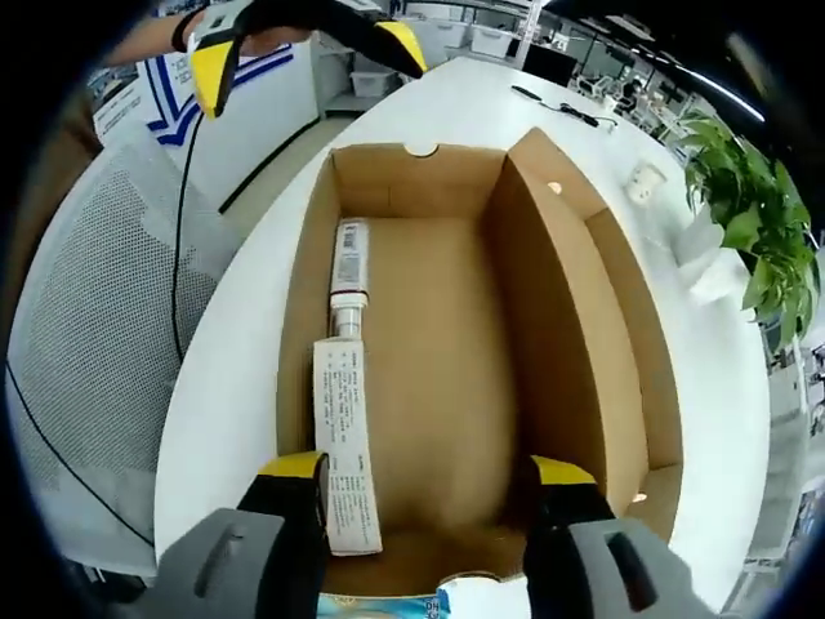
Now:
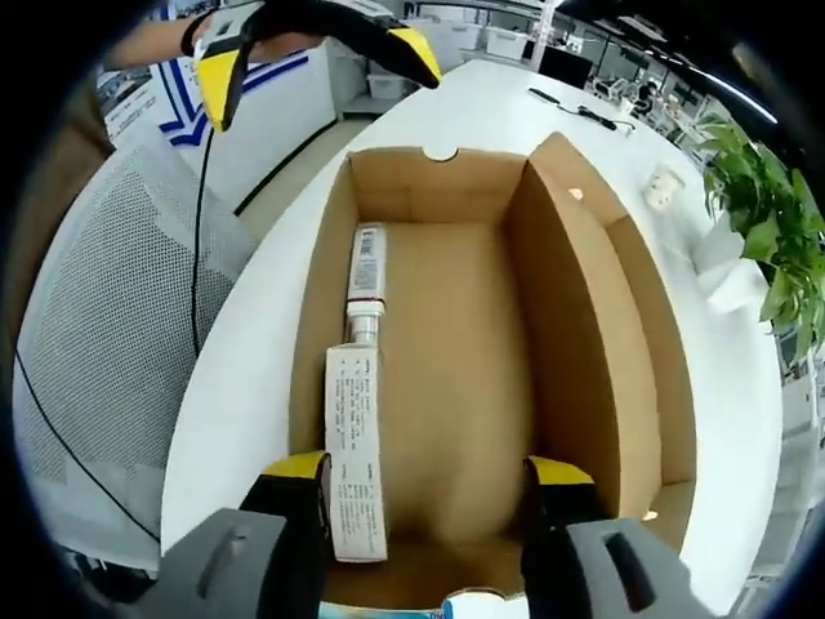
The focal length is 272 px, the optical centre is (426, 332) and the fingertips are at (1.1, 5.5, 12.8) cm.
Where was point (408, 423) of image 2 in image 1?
[396, 414]
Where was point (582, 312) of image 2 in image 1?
[562, 304]
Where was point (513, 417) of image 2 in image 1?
[498, 408]
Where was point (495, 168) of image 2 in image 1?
[475, 163]
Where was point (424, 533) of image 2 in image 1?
[416, 521]
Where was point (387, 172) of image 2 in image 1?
[369, 168]
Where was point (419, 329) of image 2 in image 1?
[402, 322]
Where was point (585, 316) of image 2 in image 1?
[566, 308]
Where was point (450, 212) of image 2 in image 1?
[430, 206]
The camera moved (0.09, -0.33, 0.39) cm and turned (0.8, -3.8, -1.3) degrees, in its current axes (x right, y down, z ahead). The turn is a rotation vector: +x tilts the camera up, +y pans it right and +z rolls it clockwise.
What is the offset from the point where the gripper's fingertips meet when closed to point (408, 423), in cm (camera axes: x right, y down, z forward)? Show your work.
In image 1: (396, 414)
Lens distortion: small
Without the rotation = (396, 414) rotated by (-0.8, 3.8, 1.3) degrees = (412, 417)
Disparity in y = 417 − 423 = -6 px, too small to triangulate
Depth by eye ≈ 18.4 cm
Right of the camera ≈ -1.2 cm
Down from the camera ≈ 6.4 cm
From the fingertips = (right, down, depth) − fingertips = (-1.2, 6.4, 18.4) − (1.1, 5.5, 12.8) = (-2.3, 0.9, 5.6) cm
Would closing now pinch that exact spot? no
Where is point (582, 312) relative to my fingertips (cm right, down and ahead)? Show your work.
In image 1: (562, 304)
Lens distortion: too large to triangulate
Depth by eye ≈ 14.4 cm
Right of the camera ≈ 9.3 cm
Down from the camera ≈ -1.2 cm
From the fingertips = (right, down, depth) − fingertips = (9.3, -1.2, 14.4) − (1.1, 5.5, 12.8) = (8.2, -6.7, 1.6) cm
Would closing now pinch that exact spot? no
